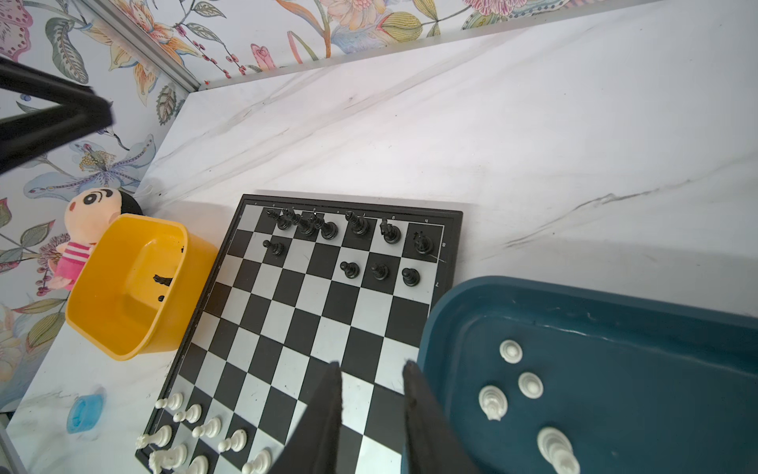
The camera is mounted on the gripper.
### So how far away from us is the dark blue oblong plastic tray near (x=646, y=369) in this picture? Give it in metres. Format: JSON
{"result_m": 0.180}

### So how far away from us is the board near (x=282, y=316) in this picture? Give it in metres. Format: JSON
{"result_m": 0.293}

### So how far away from us is the white pawn near (x=233, y=443) in this picture? Give it in metres. Format: JSON
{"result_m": 0.253}

